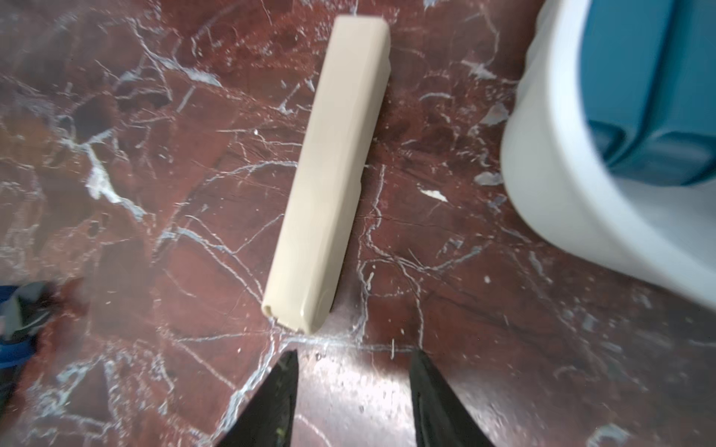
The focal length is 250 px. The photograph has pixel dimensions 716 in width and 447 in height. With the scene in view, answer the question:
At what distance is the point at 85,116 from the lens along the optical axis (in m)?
0.207

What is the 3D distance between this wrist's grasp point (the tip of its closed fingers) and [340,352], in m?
0.048

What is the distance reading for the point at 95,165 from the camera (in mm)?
199

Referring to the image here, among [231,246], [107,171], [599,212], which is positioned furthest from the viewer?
[107,171]

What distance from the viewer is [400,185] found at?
14.0 cm

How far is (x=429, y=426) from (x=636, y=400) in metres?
0.102

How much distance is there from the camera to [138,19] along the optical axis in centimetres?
20.4

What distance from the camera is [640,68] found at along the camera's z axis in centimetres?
8.2

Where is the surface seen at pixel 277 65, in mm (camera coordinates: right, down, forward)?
(-50, -97, 168)

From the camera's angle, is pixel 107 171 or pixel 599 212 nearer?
pixel 599 212

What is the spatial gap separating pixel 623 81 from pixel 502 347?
0.109 metres

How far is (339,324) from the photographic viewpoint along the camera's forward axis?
0.141m

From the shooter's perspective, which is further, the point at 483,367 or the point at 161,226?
the point at 161,226

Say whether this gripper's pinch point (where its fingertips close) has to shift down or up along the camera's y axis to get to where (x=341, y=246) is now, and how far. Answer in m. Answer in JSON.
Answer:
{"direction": "up", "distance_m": 0.038}

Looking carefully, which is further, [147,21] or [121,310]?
[147,21]

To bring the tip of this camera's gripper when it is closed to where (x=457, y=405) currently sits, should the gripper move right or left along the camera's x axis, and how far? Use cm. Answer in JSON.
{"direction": "right", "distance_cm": 2.8}

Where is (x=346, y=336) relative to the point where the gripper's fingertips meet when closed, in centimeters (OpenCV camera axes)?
(-0.3, 0.9, 4.4)

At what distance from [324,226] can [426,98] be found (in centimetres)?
9.0

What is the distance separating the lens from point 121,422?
169 mm

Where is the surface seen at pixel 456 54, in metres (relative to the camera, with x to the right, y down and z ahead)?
(0.058, -0.086, 0.140)

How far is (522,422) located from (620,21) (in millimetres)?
154

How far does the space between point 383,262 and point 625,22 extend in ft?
0.409

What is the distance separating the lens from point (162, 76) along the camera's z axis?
191 millimetres

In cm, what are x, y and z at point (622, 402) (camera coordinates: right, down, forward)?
(11.7, 7.4, 10.9)

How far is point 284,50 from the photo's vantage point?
167mm

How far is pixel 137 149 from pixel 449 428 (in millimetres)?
246

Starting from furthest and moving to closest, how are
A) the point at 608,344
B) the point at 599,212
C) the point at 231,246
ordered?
1. the point at 231,246
2. the point at 608,344
3. the point at 599,212
